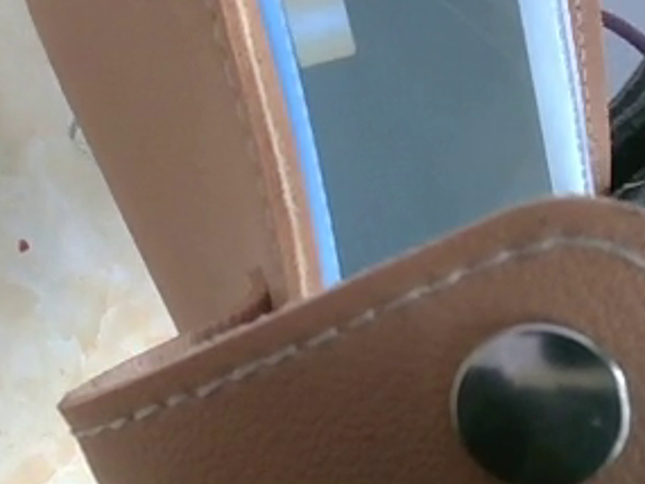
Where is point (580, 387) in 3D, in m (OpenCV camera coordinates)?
(0.016, 0.009, 0.060)

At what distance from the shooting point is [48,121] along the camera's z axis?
0.26 metres

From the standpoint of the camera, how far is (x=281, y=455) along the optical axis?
6.6cm

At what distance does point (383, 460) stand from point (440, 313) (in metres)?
0.01

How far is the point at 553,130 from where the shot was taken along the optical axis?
5.49 inches

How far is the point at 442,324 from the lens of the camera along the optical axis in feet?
0.20

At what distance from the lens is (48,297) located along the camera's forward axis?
0.840 feet

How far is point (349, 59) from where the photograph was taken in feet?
0.45

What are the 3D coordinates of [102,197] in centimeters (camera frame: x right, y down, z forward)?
(-6.2, -1.2, 27.9)

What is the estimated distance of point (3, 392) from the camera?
23.9 centimetres

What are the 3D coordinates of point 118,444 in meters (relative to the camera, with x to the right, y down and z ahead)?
(-0.015, 0.015, 0.070)

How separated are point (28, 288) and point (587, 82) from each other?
16.1cm

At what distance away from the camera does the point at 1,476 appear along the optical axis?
0.23 metres

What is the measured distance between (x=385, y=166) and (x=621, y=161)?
0.06 metres

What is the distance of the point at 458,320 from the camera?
6.2 centimetres

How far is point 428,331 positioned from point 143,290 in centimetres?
23.2
